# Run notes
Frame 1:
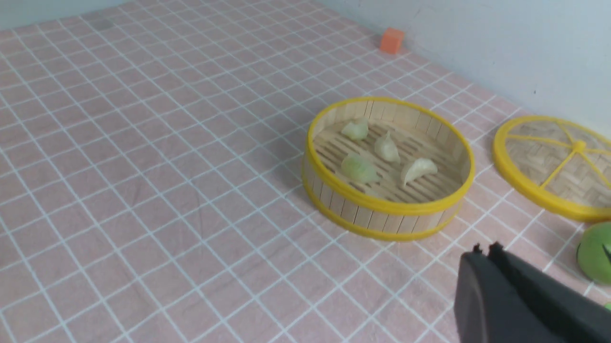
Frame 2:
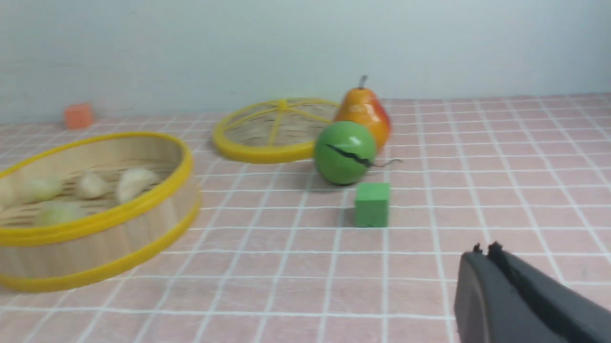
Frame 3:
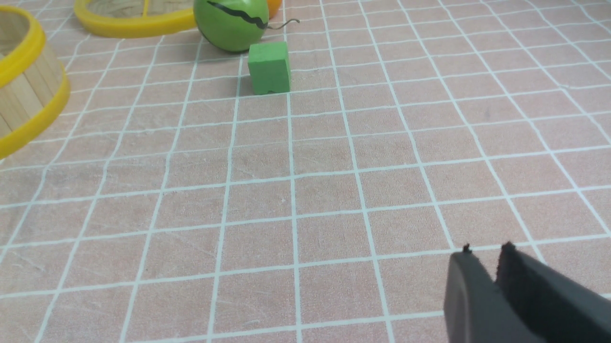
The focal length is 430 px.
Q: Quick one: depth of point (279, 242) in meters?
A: 0.279
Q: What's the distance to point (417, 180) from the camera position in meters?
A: 0.311
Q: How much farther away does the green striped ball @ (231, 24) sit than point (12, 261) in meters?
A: 0.156
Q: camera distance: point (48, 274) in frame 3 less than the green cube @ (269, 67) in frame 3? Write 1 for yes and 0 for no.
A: 1
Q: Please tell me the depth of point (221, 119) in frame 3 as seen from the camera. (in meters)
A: 0.385
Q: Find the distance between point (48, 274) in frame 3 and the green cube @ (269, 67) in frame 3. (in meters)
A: 0.239
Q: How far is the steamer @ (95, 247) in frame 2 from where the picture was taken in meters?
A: 0.399
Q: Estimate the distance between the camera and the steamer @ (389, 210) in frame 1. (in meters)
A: 0.492
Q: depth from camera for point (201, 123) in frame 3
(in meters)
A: 0.384
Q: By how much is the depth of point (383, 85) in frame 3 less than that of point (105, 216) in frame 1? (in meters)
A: 0.113
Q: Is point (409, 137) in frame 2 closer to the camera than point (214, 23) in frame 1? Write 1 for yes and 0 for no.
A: 1
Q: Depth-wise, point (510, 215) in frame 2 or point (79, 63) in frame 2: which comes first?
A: point (510, 215) in frame 2
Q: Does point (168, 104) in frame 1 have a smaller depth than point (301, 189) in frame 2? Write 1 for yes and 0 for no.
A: 0
